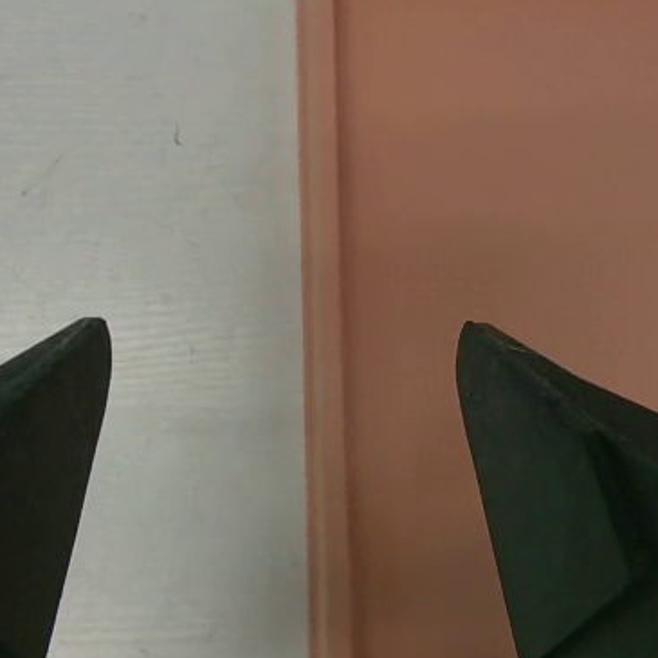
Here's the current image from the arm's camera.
Camera view: the tray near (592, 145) left or right of the gripper?
right
Along the approach axis only, how far from the fingertips to the tray in millimetres? Number only.
137
